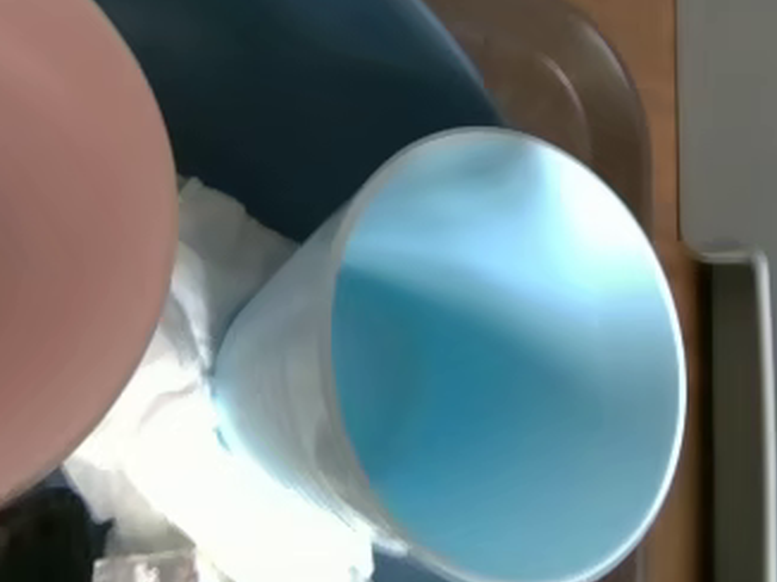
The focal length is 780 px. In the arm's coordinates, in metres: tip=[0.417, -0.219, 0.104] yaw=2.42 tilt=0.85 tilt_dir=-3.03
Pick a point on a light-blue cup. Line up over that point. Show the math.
Light-blue cup: pixel (449, 373)
Spot straight below the gripper: (351, 498)
Error right in the image: about 0.056 m
Error up in the image: about 0.017 m
Image right, in the arm's axes = (cos(yaw), sin(yaw)) = (cos(2.42), sin(2.42)) = (-0.751, 0.661)
Image up, in the arm's axes = (-sin(yaw), cos(yaw)) = (-0.661, -0.751)
Move = error right * image right + error up * image up = 0.056 * (-0.751, 0.661) + 0.017 * (-0.661, -0.751) = (-0.053, 0.024) m
Goal = tip + move = (0.417, -0.219) + (-0.053, 0.024) = (0.364, -0.195) m
Distance to move = sqrt((-0.053)^2 + 0.024^2) = 0.058 m
Already lined up (within 0.02 m)? 0.058 >= 0.02, so no
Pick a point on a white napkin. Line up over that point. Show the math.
White napkin: pixel (156, 475)
Spot straight below the gripper: (351, 498)
Error right in the image: about -0.009 m
Error up in the image: about -0.003 m
Image right, in the arm's axes = (cos(yaw), sin(yaw)) = (cos(2.42), sin(2.42)) = (-0.751, 0.661)
Image up, in the arm's axes = (-sin(yaw), cos(yaw)) = (-0.661, -0.751)
Move = error right * image right + error up * image up = -0.009 * (-0.751, 0.661) + (-0.003) * (-0.661, -0.751) = (0.009, -0.004) m
Goal = tip + move = (0.417, -0.219) + (0.009, -0.004) = (0.426, -0.223) m
Distance to move = sqrt(0.009^2 + (-0.004)^2) = 0.010 m
Already lined up (within 0.02 m)? 0.010 < 0.02, so yes
